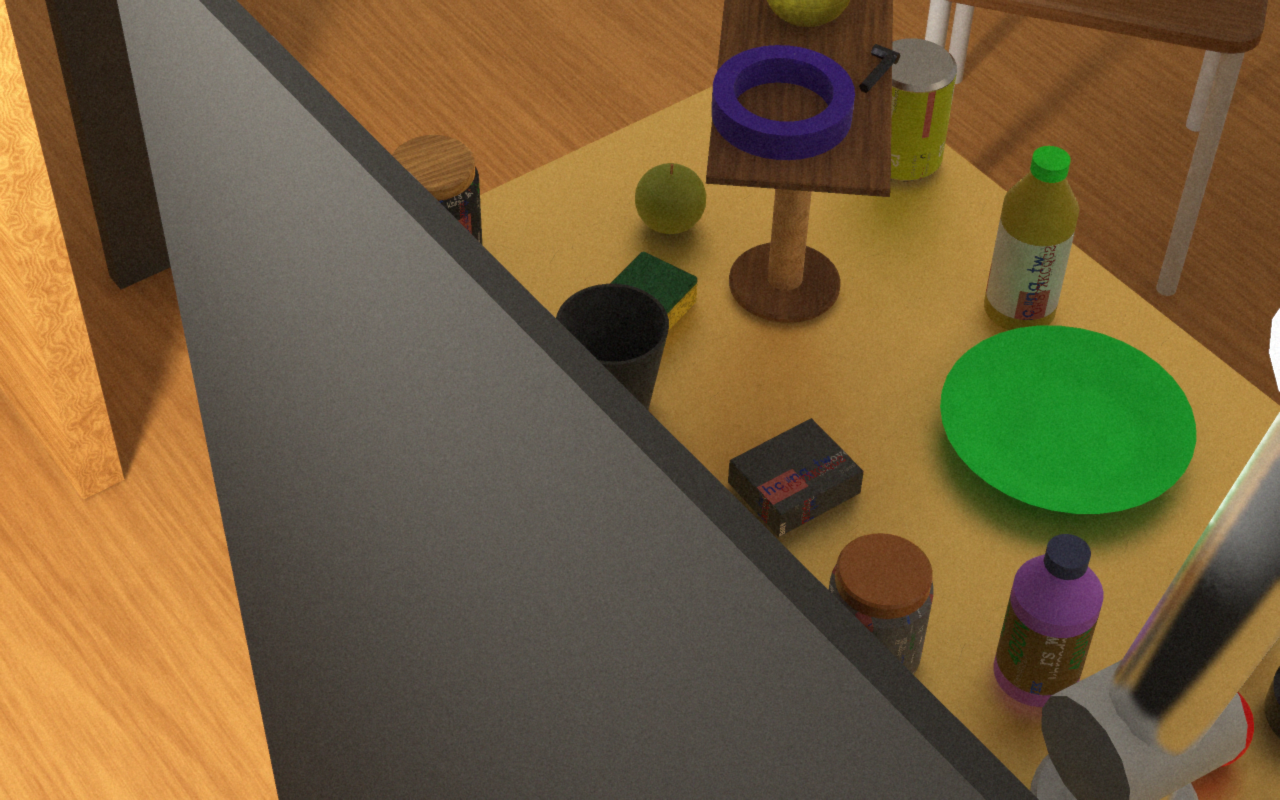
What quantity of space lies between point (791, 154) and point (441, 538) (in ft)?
1.29

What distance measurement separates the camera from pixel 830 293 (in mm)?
1780

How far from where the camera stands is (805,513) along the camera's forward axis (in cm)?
160.8

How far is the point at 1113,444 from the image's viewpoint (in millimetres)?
1674

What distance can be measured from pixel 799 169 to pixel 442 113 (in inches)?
68.83

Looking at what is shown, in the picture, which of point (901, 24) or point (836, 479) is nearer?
point (836, 479)

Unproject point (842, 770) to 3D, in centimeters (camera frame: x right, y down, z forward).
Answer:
(10.5, 19.1, 108.0)

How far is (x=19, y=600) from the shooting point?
2.58 m

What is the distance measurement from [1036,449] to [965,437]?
6.0cm

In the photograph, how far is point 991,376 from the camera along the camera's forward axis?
5.619 ft

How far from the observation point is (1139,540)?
1613 millimetres

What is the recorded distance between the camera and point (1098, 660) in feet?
5.04

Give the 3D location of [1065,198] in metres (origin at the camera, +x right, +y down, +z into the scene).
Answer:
(0.341, -0.161, 1.675)

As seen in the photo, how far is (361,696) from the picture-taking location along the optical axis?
1.81m

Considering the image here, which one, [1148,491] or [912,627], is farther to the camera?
[1148,491]

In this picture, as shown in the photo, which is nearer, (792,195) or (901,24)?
(792,195)

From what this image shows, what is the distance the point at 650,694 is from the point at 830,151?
50.3 cm
